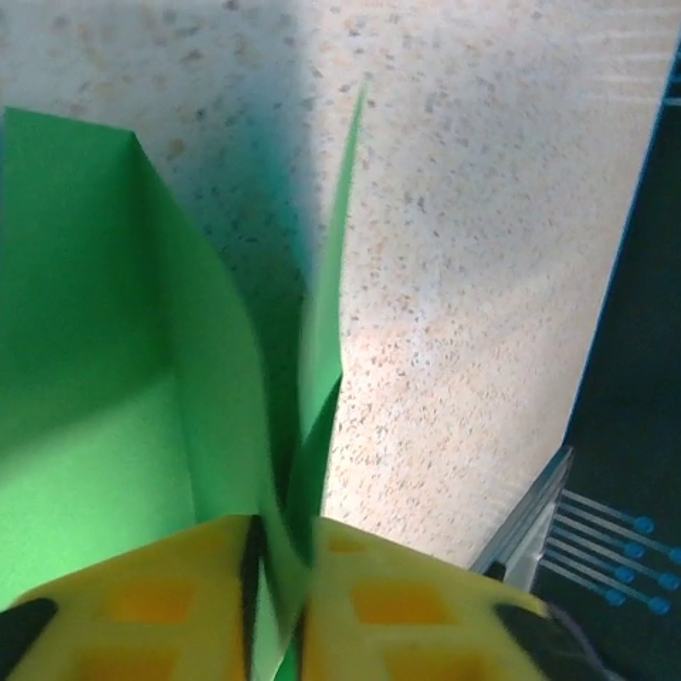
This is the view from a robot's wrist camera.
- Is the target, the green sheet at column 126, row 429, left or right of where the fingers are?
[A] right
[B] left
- B
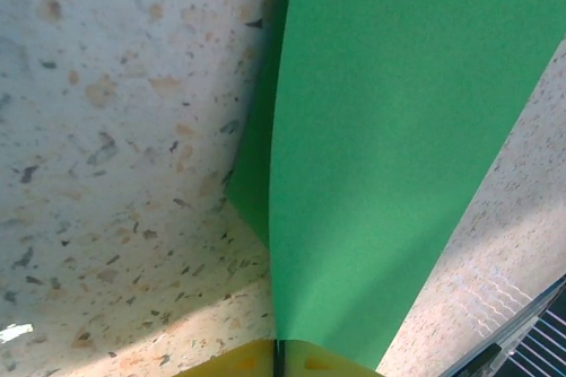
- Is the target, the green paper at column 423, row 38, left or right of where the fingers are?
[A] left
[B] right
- B
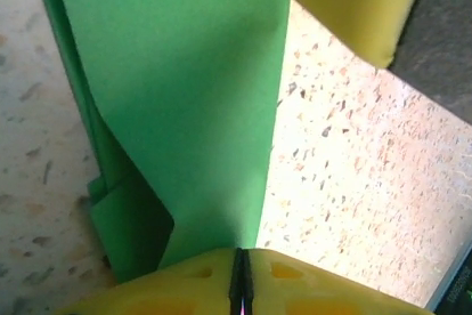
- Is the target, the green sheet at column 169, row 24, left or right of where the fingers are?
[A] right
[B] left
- B
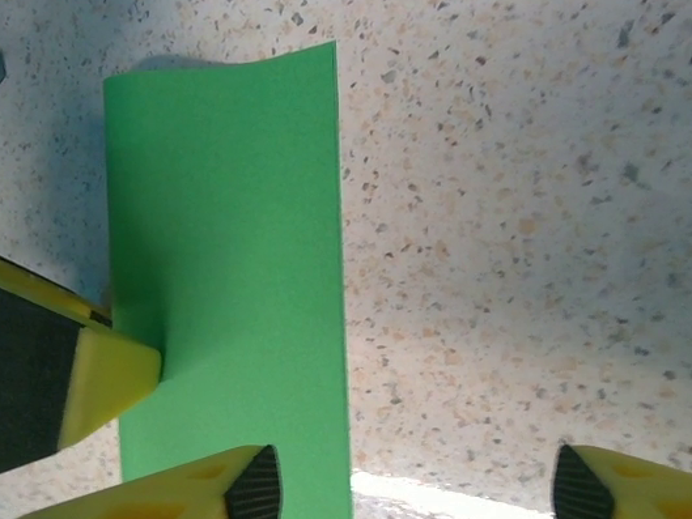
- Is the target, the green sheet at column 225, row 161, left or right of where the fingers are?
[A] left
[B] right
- A
